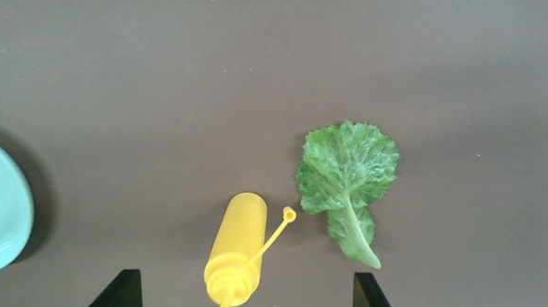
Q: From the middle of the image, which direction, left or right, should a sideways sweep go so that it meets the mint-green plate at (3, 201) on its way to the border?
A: left
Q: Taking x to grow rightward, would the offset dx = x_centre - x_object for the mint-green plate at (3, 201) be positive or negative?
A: positive
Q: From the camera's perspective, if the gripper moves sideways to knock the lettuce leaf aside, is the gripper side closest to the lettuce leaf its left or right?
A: right
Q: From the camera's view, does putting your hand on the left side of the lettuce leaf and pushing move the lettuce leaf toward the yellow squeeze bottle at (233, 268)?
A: no
